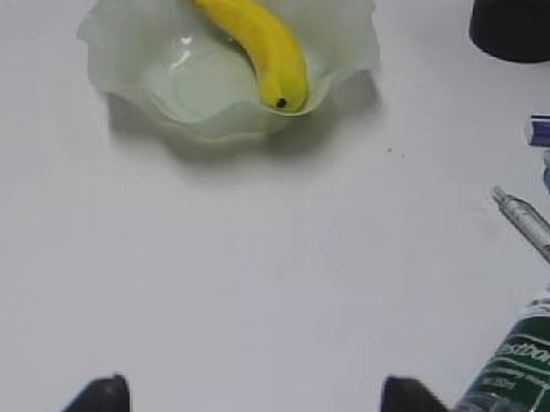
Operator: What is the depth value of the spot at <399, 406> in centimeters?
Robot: 10.6 centimetres
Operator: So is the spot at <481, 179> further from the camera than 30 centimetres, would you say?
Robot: yes
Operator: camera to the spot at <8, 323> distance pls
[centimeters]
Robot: 42.7 centimetres
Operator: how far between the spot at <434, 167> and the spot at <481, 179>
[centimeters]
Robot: 3.0 centimetres
